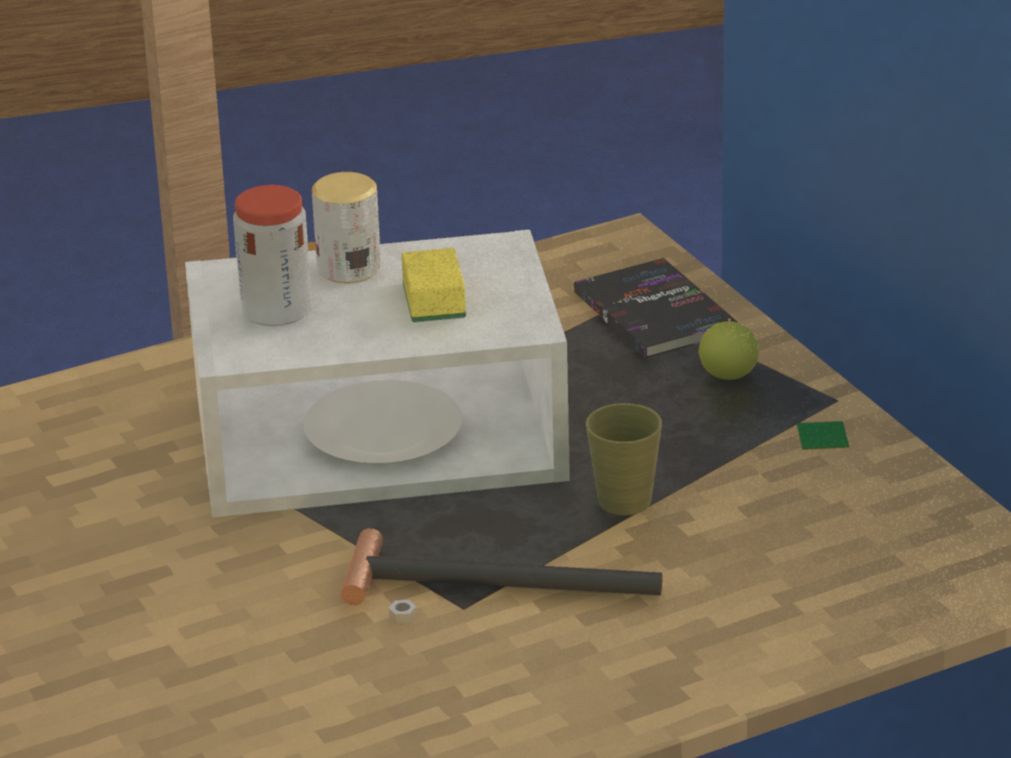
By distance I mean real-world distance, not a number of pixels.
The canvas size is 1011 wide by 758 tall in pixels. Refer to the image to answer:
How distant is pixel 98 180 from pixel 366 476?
286.9 centimetres

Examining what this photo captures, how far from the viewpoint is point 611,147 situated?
6355mm

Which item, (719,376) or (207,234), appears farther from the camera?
(207,234)

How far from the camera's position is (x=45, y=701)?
3.23m

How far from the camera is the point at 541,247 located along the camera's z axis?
405.0 centimetres

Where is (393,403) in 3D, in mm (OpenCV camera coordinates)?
(-131, 29, 3674)

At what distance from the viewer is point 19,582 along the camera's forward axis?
3.42 m

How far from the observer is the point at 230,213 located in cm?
615.4

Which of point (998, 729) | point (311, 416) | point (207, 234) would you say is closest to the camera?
point (311, 416)

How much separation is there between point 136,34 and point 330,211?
3083 millimetres

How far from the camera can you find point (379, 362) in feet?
11.31

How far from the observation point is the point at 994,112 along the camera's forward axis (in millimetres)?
3546

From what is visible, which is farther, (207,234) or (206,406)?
(207,234)

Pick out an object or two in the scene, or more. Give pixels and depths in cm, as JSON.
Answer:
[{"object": "jar", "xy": [272, 255], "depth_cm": 346.5}, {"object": "tile", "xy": [822, 435], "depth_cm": 362.8}]

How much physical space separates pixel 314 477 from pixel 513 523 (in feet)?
0.78

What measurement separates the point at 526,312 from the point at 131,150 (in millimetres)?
3012

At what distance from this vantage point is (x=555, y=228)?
606.1 cm

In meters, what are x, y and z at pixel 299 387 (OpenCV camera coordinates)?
(-0.246, 0.010, 3.724)
